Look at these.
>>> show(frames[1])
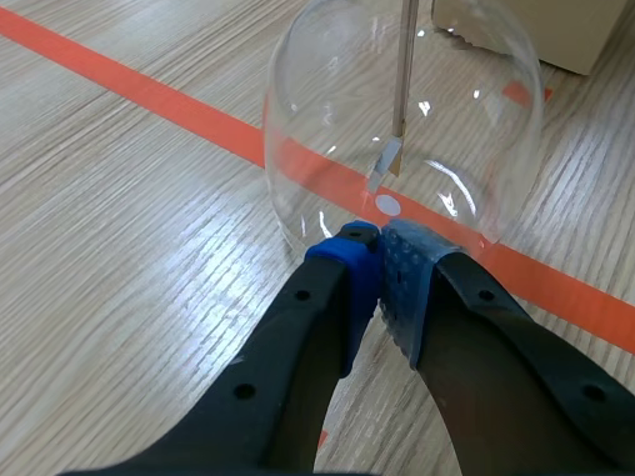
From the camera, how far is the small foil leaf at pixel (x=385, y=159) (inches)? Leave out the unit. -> 5.7
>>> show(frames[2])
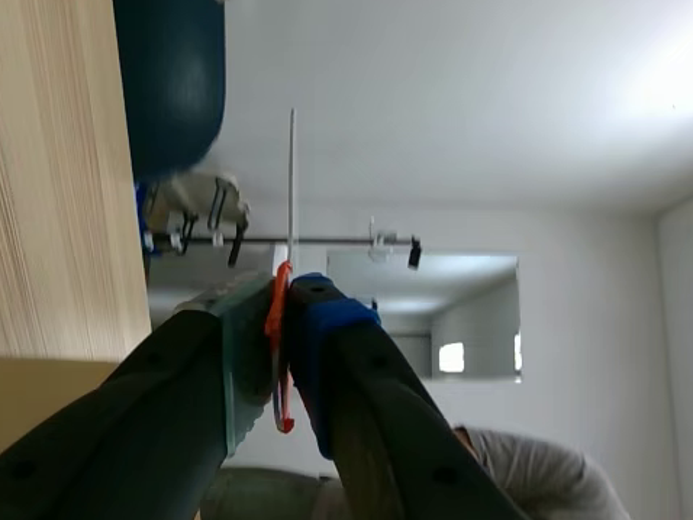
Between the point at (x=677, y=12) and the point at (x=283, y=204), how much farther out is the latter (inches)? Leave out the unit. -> 49.2
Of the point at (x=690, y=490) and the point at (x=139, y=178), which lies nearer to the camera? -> point at (x=139, y=178)
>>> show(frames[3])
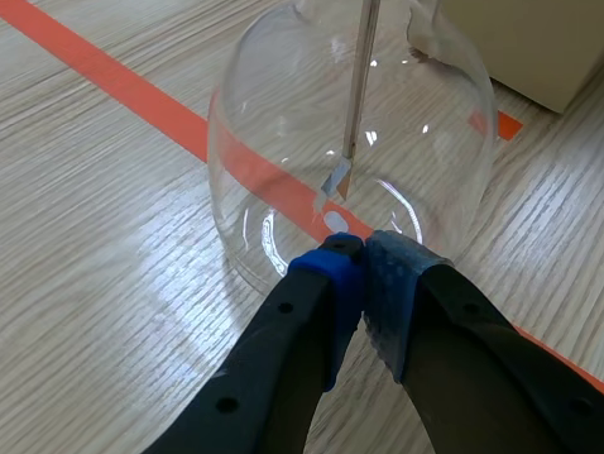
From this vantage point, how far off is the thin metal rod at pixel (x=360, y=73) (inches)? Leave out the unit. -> 4.7
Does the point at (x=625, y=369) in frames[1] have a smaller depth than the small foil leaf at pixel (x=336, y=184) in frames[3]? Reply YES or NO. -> NO
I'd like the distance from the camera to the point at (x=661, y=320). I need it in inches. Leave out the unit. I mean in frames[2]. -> 98.4
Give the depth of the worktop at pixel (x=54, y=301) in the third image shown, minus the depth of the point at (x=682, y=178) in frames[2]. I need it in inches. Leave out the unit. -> -78.9
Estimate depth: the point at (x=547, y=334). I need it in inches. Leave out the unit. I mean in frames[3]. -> 7.3
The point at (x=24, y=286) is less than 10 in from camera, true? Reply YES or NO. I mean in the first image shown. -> YES
